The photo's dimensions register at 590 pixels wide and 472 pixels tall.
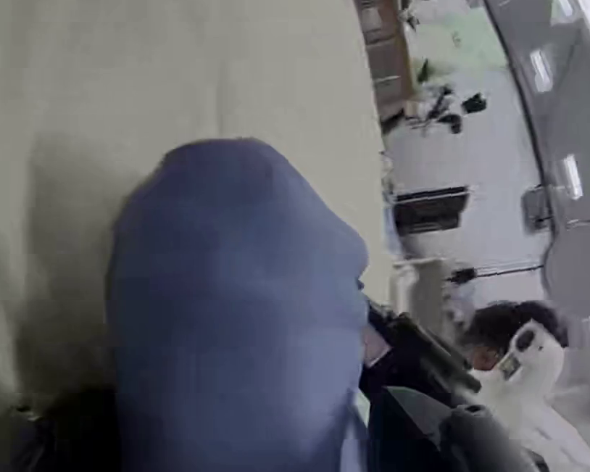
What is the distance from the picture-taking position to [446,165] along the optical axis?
16.730 feet

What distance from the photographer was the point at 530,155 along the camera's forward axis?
194.75 inches

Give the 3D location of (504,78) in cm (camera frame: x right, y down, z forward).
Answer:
(296.8, -211.1, 505.3)

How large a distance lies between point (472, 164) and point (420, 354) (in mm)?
5411

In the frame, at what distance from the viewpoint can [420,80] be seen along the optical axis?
4.124 metres

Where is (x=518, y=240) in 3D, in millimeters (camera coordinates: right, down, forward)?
(2916, 92, 4926)

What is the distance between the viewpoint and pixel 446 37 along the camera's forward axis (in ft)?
15.918

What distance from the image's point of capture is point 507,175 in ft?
16.332

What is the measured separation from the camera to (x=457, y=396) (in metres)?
0.213

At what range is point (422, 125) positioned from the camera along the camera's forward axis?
410.1 cm

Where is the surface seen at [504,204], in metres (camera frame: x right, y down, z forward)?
(2.754, -0.377, 4.996)

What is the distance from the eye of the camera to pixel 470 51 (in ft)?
15.524

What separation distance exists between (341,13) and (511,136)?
5222 mm

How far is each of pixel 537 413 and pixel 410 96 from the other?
2446mm

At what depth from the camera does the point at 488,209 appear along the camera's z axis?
5060mm
